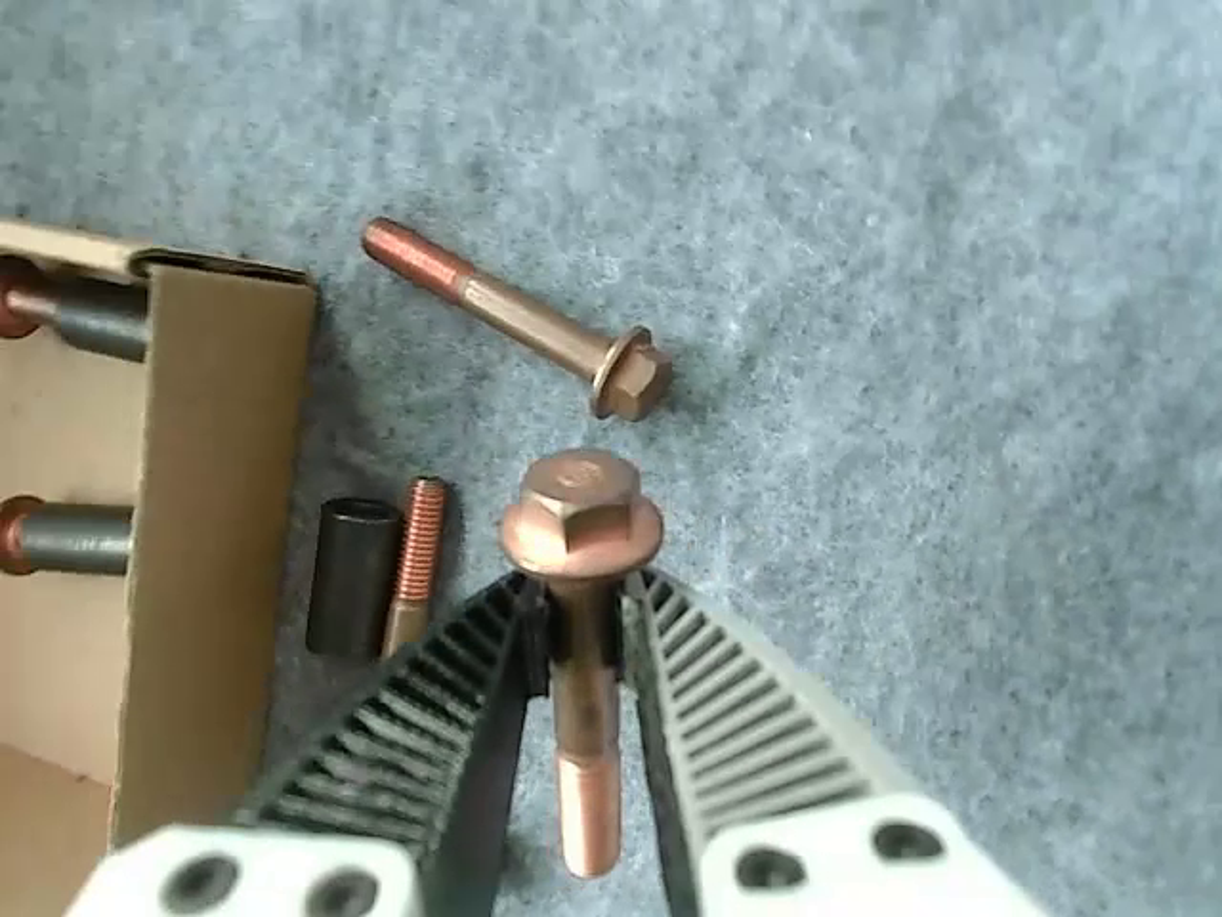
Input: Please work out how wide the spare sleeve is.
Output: Approximately 1.8cm
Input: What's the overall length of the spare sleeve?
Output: Approximately 3.7cm
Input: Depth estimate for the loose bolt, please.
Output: Approximately 18.0cm
